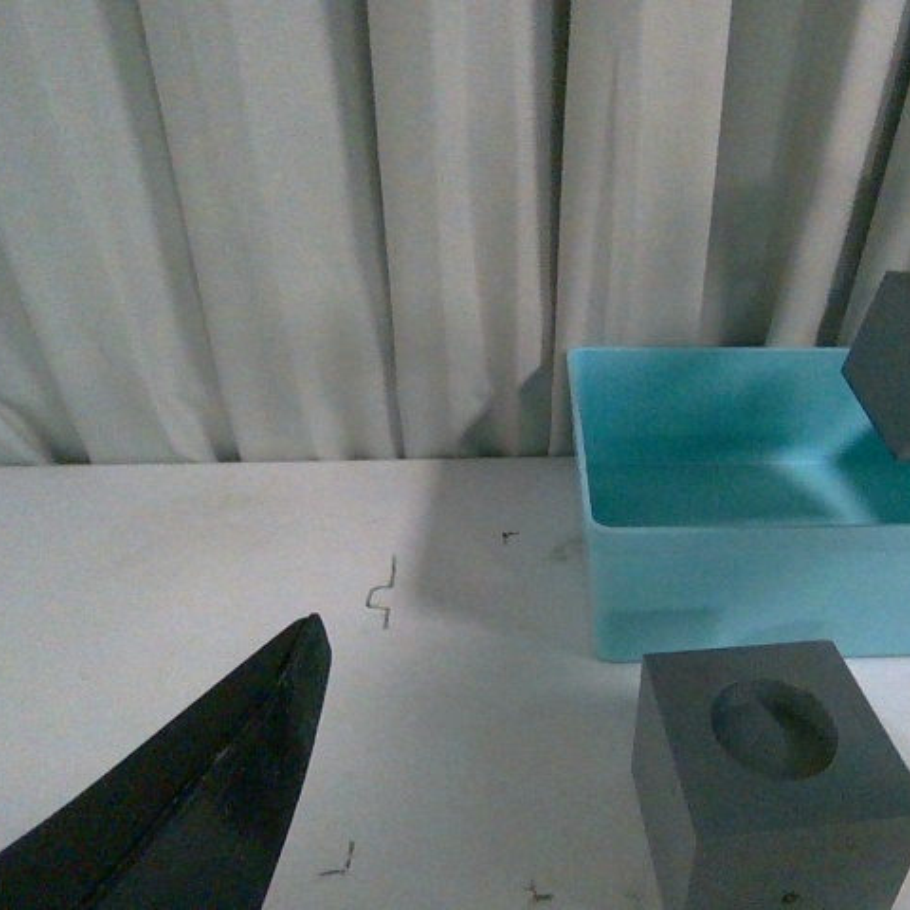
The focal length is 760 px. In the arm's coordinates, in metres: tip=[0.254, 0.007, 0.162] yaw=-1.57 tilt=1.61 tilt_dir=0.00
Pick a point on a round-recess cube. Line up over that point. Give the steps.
Round-recess cube: pixel (770, 768)
Spot straight below the gripper: below the picture
Offset right in the picture: about 0.086 m
Offset up in the picture: about 0.130 m
Picture right, in the arm's axes = (cos(yaw), sin(yaw)) = (cos(-1.57), sin(-1.57)) = (0.001, -1.000)
Picture up, in the arm's axes = (-sin(yaw), cos(yaw)) = (1.000, 0.001)
Move = offset right * picture right + offset up * picture up = 0.086 * (0.001, -1.000) + 0.130 * (1.000, 0.001) = (0.130, -0.086) m
Goal = tip + move = (0.254, 0.007) + (0.130, -0.086) = (0.384, -0.079) m
Distance to move = sqrt(0.130^2 + (-0.086)^2) = 0.156 m
Lined up before moving (within 0.02 m)? 0.156 >= 0.02, so no
